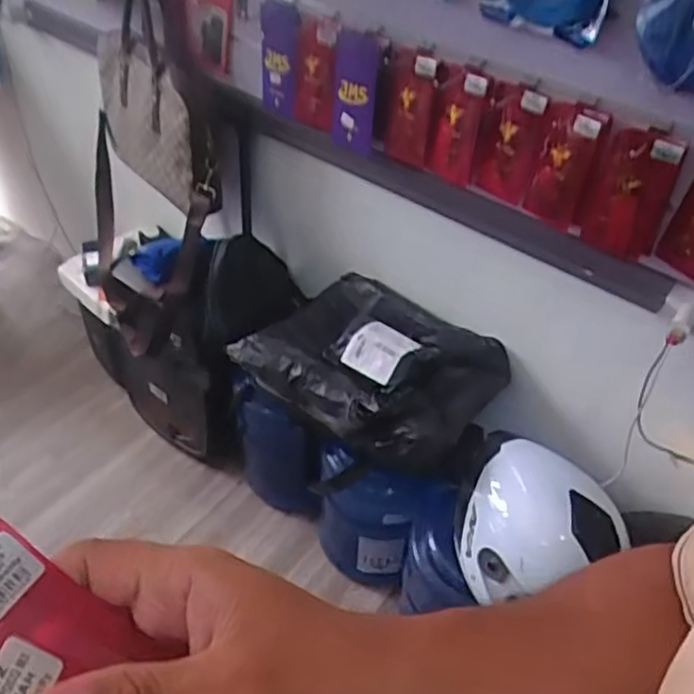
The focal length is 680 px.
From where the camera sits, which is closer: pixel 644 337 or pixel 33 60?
pixel 644 337

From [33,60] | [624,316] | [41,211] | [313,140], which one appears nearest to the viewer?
[624,316]

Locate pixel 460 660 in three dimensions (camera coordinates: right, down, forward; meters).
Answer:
(0.049, 0.135, 0.291)

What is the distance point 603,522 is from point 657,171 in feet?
1.659

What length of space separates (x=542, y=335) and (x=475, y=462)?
24.8 cm

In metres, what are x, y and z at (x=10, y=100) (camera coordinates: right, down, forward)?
(-0.767, -0.563, 1.545)

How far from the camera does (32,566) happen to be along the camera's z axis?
233 mm

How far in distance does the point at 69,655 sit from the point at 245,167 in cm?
110.6

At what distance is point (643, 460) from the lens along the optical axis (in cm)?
105.1

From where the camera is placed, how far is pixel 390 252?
1.254 m

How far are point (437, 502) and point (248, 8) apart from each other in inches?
35.21

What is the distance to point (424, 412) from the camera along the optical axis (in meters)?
1.072

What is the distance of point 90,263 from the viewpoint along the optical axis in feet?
4.925

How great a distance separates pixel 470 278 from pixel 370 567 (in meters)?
0.658

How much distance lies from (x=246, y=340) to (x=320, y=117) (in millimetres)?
390

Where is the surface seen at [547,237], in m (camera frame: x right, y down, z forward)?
(0.300, -0.165, 1.014)

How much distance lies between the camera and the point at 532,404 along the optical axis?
124.4 cm

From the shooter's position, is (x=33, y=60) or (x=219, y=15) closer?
(x=219, y=15)

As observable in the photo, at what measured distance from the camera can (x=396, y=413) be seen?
1.074 meters

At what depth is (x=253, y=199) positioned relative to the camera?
1.319m

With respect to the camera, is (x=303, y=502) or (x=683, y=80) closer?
(x=683, y=80)

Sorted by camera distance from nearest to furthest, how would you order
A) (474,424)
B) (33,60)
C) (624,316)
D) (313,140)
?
(624,316)
(313,140)
(474,424)
(33,60)

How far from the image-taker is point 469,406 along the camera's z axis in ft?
4.078
